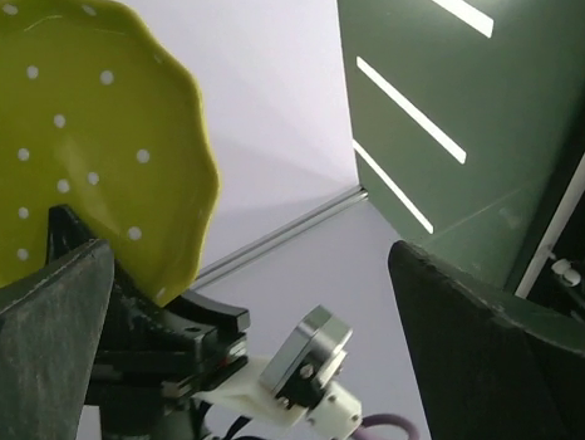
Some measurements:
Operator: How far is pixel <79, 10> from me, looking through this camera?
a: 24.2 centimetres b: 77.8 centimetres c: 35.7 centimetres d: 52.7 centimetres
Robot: a
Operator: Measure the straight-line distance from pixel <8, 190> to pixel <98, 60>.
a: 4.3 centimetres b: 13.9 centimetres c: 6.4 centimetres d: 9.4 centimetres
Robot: d
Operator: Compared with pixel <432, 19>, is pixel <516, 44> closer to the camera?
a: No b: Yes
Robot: a
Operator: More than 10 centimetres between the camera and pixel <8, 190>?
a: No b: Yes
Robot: b
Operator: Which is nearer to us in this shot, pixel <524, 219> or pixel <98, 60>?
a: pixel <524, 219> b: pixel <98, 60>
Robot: b
